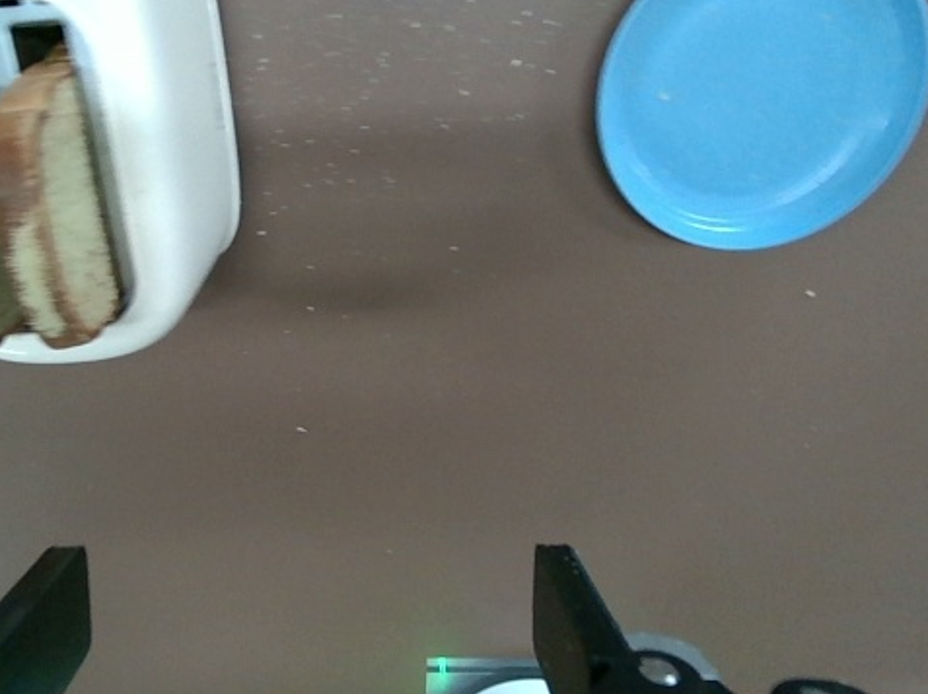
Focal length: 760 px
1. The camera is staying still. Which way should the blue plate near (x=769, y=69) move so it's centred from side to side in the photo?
left
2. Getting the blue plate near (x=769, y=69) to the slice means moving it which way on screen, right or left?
left
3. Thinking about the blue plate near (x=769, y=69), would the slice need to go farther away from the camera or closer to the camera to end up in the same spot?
farther
